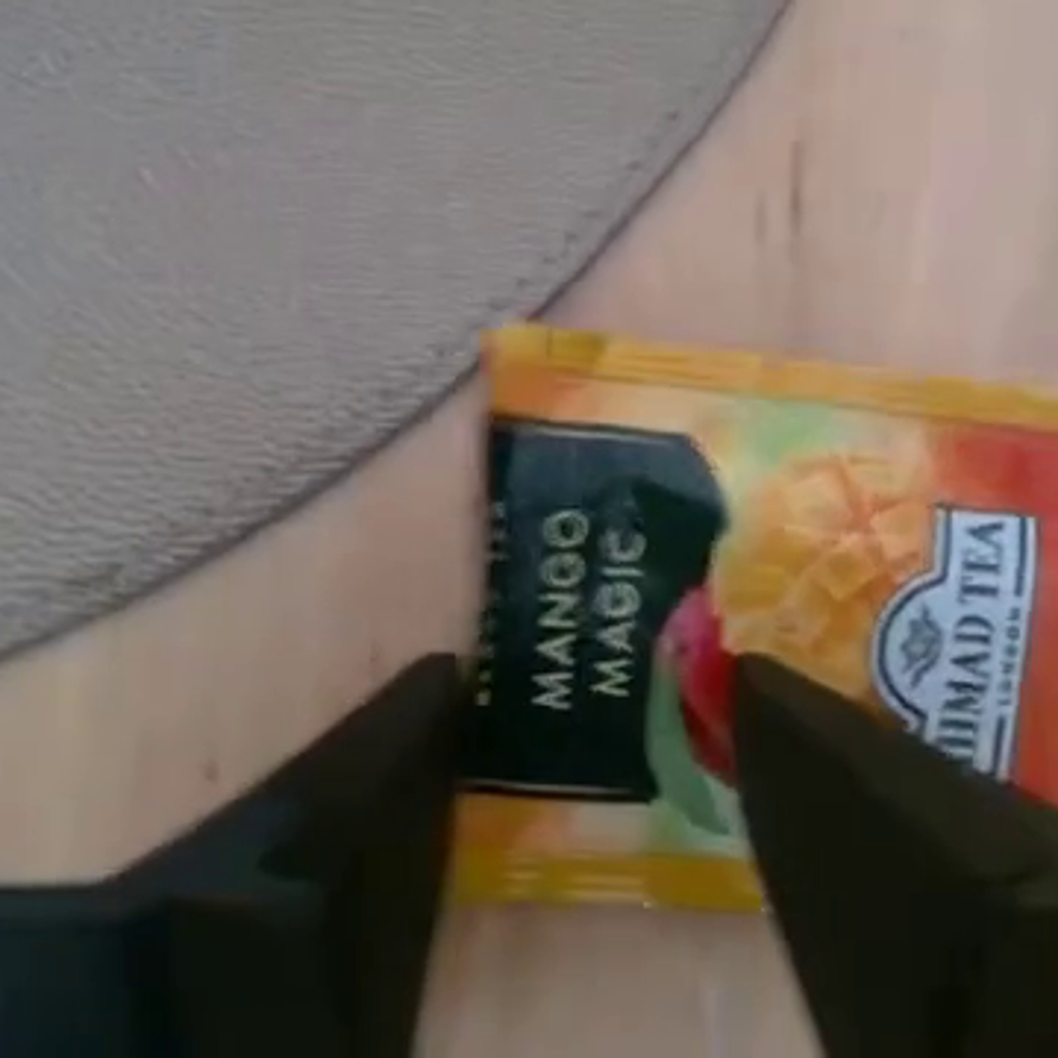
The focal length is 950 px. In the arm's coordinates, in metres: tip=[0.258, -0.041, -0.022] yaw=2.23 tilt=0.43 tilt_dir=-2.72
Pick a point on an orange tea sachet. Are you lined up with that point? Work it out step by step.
Orange tea sachet: at (783, 636)
Going straight down, the gripper lands at: (598, 703)
Offset right in the image ≈ 0.015 m
Offset up in the image ≈ 0.008 m
Image right, in the arm's axes = (cos(yaw), sin(yaw)) = (cos(2.23), sin(2.23)) = (-0.612, 0.790)
Image up, in the arm's axes = (-sin(yaw), cos(yaw)) = (-0.790, -0.612)
Move = offset right * image right + offset up * image up = 0.015 * (-0.612, 0.790) + 0.008 * (-0.790, -0.612) = (-0.015, 0.007) m
New position = tip + move = (0.258, -0.041) + (-0.015, 0.007) = (0.243, -0.034) m
Distance to move = sqrt((-0.015)^2 + 0.007^2) = 0.017 m
Lined up (within 0.02 m)? 0.017 < 0.02, so yes
